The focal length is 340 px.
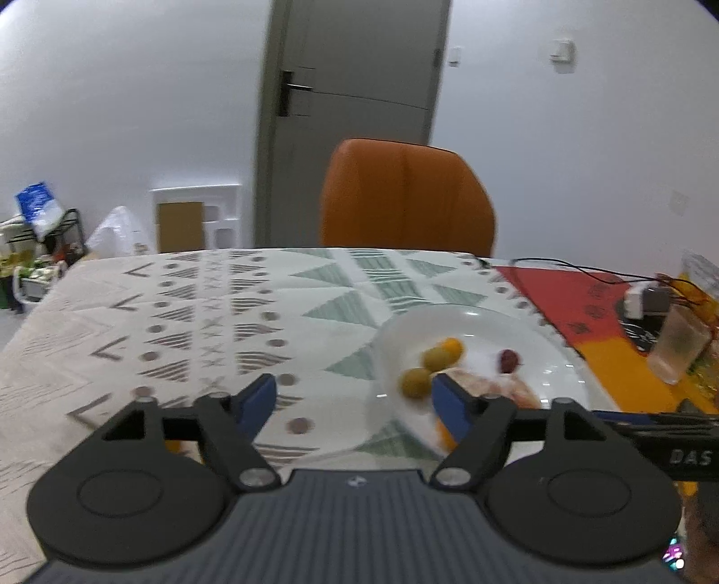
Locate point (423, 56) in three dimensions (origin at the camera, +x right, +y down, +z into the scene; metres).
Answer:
(0.341, -1.250, 1.354)

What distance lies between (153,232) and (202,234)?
0.274 m

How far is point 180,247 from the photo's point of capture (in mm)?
1499

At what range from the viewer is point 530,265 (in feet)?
1.992

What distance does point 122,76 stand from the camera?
39.72 inches

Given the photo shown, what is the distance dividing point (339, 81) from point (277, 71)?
30.1 centimetres

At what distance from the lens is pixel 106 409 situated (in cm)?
20.3

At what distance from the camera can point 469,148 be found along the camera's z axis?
1.311 meters

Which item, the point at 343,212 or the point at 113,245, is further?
the point at 113,245

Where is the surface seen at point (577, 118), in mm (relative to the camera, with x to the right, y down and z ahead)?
(677, -557, 746)

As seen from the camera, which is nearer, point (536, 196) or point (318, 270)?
point (318, 270)

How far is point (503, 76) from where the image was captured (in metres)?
1.013

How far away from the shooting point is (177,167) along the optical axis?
4.437 ft

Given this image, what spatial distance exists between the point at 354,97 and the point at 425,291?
54.22 inches

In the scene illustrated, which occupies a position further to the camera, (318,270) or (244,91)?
(244,91)

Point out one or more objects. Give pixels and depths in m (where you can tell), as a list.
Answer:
- plastic cup (676,343)
- plate (539,341): 0.314 m
- white adapter (647,301)

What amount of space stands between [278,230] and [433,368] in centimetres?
151.9

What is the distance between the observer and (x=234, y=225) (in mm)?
1560
